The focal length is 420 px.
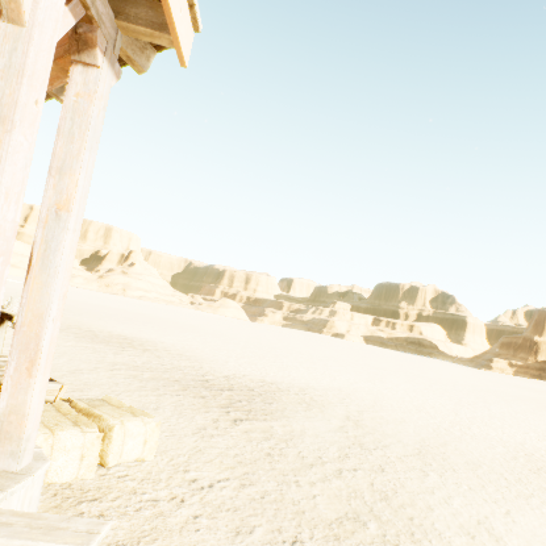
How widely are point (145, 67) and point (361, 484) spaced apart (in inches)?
171

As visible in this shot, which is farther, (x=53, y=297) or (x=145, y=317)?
(x=145, y=317)

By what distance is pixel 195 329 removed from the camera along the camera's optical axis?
98.1 ft

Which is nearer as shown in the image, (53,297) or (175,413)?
(53,297)

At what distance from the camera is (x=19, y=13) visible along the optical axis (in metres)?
2.11

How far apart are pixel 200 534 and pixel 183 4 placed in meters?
3.42

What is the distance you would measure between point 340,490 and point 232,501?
1.27 meters

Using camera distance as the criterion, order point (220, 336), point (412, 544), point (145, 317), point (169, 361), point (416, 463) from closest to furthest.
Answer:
point (412, 544), point (416, 463), point (169, 361), point (220, 336), point (145, 317)

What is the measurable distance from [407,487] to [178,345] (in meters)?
12.9

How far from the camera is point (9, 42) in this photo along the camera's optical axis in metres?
2.13

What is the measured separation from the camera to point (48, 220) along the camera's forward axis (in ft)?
8.91

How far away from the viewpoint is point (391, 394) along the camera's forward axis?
43.8 feet

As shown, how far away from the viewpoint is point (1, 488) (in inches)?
90.5

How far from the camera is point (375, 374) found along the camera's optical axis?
67.1ft

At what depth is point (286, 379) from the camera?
478 inches

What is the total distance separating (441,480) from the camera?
4961 millimetres

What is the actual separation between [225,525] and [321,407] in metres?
5.91

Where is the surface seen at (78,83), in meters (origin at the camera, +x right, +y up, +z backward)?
(-1.14, 1.10, -2.82)

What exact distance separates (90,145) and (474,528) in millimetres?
4541

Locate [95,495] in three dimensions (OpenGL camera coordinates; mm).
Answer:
(-1374, -1753, -3249)

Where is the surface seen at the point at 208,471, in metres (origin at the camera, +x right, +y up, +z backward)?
(-0.64, -2.01, -4.08)

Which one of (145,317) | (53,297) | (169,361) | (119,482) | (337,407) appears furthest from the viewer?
(145,317)

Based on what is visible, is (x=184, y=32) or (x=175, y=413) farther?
(x=175, y=413)
